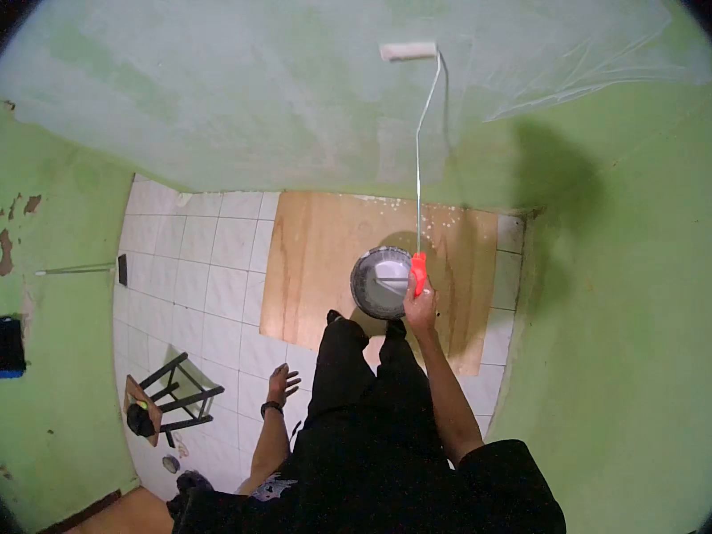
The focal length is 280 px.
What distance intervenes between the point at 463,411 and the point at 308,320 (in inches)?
44.23

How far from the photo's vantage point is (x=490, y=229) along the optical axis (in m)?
1.314

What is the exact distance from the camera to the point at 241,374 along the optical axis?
1.461 metres

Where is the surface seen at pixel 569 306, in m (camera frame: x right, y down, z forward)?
(0.782, 0.139, 0.776)

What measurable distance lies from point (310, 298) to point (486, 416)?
1.203 meters

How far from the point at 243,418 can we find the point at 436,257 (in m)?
1.506

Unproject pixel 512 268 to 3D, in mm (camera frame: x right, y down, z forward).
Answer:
(816, 2, 1268)

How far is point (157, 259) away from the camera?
1.629 m

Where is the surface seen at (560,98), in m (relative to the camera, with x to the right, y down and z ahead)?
(0.475, -0.404, 0.415)

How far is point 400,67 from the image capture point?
479mm

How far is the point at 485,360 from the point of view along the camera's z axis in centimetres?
125.1

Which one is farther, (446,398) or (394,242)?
(394,242)

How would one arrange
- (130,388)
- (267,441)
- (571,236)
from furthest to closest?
1. (130,388)
2. (571,236)
3. (267,441)

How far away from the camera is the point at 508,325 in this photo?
4.125 feet

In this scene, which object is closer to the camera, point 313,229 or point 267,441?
point 267,441

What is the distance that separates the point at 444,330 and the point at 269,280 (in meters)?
0.972

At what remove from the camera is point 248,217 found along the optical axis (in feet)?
5.048

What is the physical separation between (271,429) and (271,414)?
0.194 ft

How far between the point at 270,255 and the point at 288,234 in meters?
0.157

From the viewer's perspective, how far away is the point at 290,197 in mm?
1511

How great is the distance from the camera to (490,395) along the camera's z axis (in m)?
1.234

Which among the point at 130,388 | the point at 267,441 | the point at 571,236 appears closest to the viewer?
the point at 267,441
